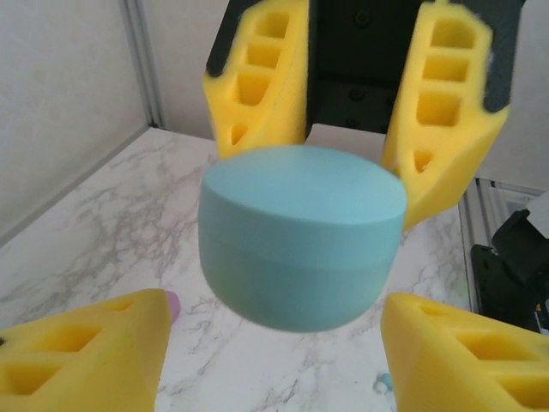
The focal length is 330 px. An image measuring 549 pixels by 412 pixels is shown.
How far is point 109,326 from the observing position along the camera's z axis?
2.65 inches

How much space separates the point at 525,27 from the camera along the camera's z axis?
0.520 metres

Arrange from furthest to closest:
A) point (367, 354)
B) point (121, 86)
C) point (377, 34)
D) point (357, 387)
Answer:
point (121, 86) > point (367, 354) > point (357, 387) > point (377, 34)

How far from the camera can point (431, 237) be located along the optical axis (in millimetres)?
570

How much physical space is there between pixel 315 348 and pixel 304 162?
40.0cm

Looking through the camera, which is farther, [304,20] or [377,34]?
[377,34]

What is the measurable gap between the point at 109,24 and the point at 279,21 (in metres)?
0.717

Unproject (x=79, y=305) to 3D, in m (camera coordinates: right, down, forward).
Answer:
(-0.264, 0.136, 0.452)

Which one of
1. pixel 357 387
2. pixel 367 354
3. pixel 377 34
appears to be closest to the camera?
pixel 377 34

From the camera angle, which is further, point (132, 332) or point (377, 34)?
point (377, 34)

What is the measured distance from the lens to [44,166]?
60.2cm

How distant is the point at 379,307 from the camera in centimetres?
46.5

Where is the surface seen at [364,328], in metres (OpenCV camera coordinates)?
(0.121, 0.163, 0.441)

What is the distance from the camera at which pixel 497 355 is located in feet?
0.214

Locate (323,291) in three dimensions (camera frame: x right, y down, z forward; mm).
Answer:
(8, 13, 52)

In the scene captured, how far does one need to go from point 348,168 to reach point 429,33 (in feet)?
0.174

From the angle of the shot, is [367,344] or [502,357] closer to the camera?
[502,357]

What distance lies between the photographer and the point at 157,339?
3.28 inches

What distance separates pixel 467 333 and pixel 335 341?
391 millimetres

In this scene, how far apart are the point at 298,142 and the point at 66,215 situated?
0.585 meters

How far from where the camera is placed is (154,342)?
0.082 metres

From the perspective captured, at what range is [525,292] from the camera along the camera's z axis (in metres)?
0.420

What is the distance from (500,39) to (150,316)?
113 mm
